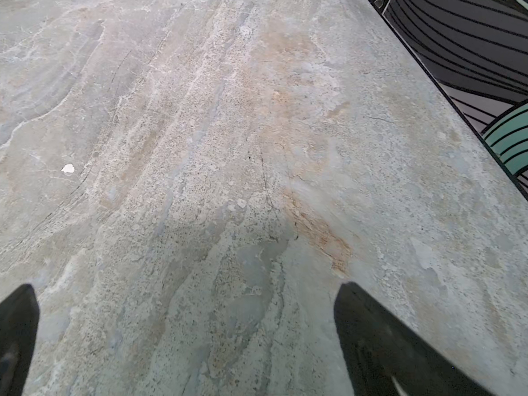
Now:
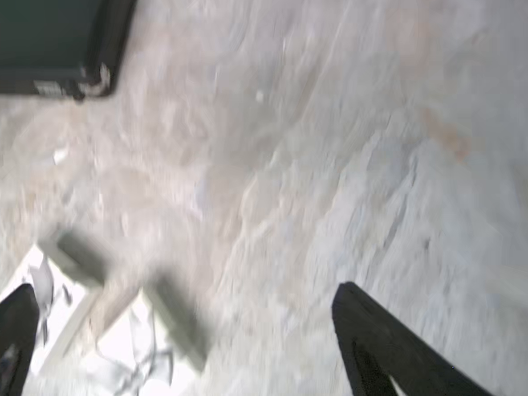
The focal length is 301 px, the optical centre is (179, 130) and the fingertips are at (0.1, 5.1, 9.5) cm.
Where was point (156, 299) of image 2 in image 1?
out of view
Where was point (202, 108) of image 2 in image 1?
out of view
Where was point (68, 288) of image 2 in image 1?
out of view
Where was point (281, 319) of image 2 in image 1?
out of view
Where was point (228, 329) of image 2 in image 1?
out of view
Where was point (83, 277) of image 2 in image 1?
out of view
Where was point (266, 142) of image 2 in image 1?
[59, 247]
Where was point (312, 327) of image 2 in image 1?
out of view
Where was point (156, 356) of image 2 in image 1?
out of view
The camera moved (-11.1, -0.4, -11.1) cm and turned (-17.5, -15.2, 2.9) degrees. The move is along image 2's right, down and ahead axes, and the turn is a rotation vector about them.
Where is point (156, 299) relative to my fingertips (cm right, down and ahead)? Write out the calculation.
In image 1: out of view, so can't triangulate
Estimated depth ≈ 26.8 cm
Right of the camera ≈ -2.1 cm
Down from the camera ≈ 14.1 cm
Offset = (right, down, depth) - fingertips = (-2.1, 14.1, 26.8) - (0.1, 5.1, 9.5) = (-2.2, 9.0, 17.3) cm
Between the fingers? no
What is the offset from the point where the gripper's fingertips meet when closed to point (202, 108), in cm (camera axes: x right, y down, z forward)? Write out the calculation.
In image 1: out of view, so can't triangulate
Estimated depth ≈ 35.0 cm
Right of the camera ≈ 2.7 cm
Down from the camera ≈ -2.4 cm
Offset = (right, down, depth) - fingertips = (2.7, -2.4, 35.0) - (0.1, 5.1, 9.5) = (2.6, -7.5, 25.5) cm
Between the fingers? no
